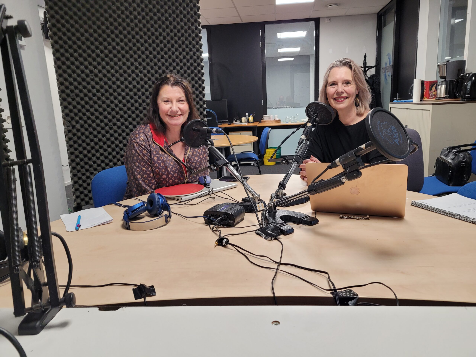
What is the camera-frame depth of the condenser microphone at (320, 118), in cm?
140.3
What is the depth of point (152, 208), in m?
1.21
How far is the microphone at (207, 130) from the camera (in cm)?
143.8
